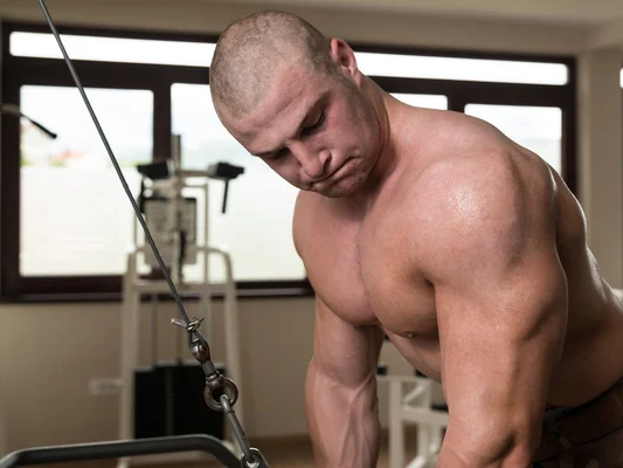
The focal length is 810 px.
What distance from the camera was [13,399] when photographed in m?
4.04

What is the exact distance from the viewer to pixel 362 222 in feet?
2.93

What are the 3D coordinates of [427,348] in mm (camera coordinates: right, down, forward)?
(130, 128, 910)

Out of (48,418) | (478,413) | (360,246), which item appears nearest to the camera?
(478,413)

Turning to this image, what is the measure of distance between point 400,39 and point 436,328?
3.88 meters

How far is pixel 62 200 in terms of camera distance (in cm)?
415

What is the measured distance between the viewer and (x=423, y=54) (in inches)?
181

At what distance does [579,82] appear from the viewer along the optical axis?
16.0 feet

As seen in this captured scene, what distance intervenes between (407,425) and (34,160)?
2472 mm

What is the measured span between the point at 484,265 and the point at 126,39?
3.81 m

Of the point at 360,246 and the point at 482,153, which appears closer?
the point at 482,153

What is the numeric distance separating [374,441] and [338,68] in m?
0.52

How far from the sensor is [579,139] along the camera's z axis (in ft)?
16.0

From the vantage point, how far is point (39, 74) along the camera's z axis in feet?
13.4

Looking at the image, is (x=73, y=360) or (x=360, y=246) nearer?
(x=360, y=246)

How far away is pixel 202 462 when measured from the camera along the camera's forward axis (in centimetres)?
382

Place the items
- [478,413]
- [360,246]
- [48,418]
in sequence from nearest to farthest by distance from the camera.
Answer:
1. [478,413]
2. [360,246]
3. [48,418]

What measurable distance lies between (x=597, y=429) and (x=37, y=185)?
3630mm

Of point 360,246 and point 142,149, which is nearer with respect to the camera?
point 360,246

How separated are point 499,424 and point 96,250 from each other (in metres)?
3.72

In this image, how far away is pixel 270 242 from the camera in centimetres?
441

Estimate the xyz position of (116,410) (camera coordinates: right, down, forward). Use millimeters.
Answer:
(-999, 901, 4168)

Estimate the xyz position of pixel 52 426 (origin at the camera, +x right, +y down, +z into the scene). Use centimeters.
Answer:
(-130, 96, 409)
